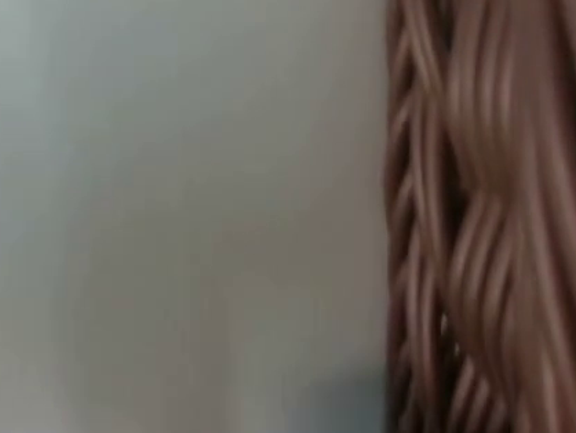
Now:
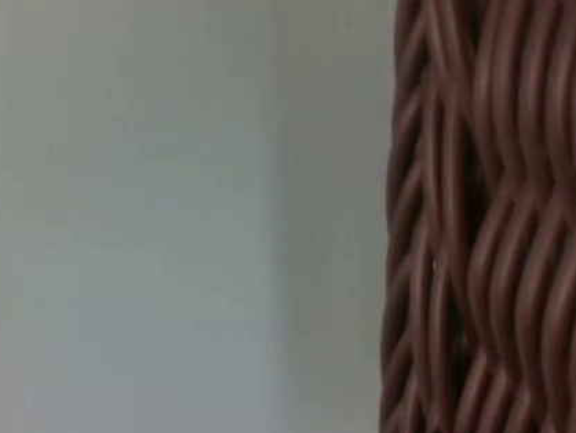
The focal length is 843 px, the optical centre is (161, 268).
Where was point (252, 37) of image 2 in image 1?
out of view
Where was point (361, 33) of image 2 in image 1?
out of view
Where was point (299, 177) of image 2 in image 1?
out of view
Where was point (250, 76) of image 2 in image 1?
out of view
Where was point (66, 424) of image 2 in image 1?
out of view
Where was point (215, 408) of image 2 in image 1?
out of view
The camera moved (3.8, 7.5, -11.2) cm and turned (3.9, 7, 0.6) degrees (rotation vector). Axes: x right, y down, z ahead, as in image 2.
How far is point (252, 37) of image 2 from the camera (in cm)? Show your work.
Same point in image 1: out of view, so can't triangulate
Estimated depth ≈ 26.5 cm
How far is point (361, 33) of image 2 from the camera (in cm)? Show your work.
Same point in image 1: out of view, so can't triangulate
Estimated depth ≈ 28.4 cm
